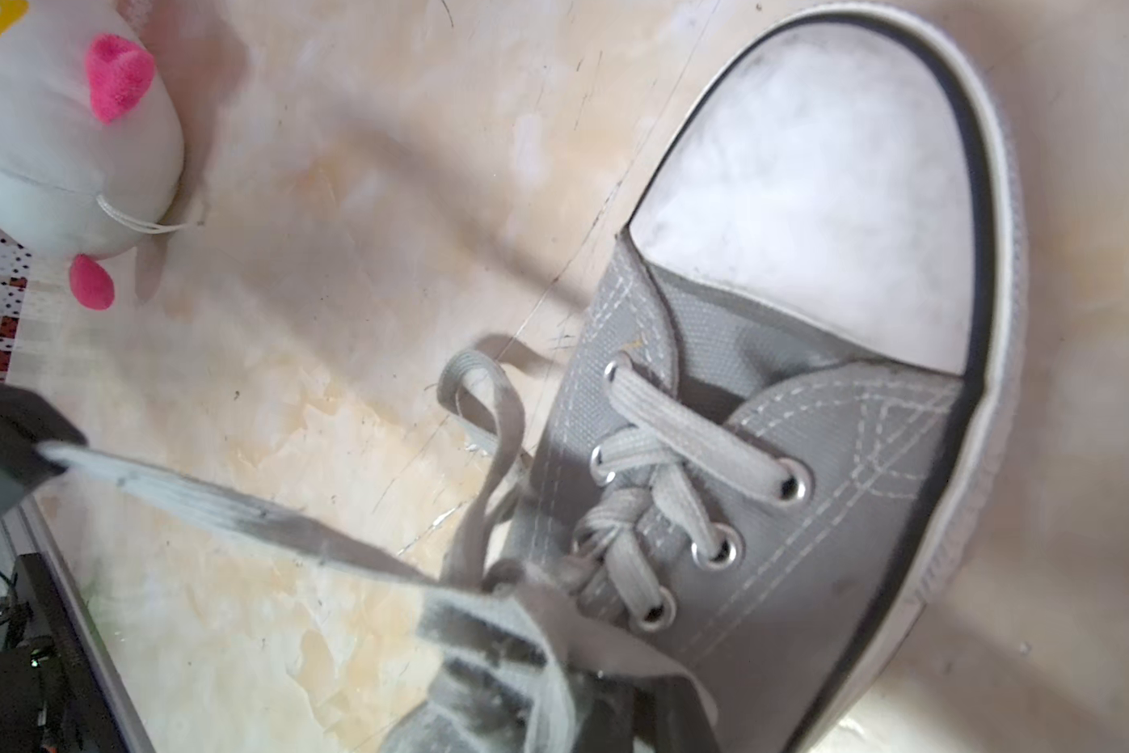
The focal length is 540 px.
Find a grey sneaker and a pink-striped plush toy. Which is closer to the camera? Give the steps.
Grey sneaker: pixel (747, 504), depth: about 9.7 cm
Pink-striped plush toy: pixel (47, 99), depth: about 24.4 cm
Comparison: 9.7 < 24.4
Closer: grey sneaker
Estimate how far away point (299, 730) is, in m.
0.228
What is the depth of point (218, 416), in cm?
27.5
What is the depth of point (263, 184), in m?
0.267
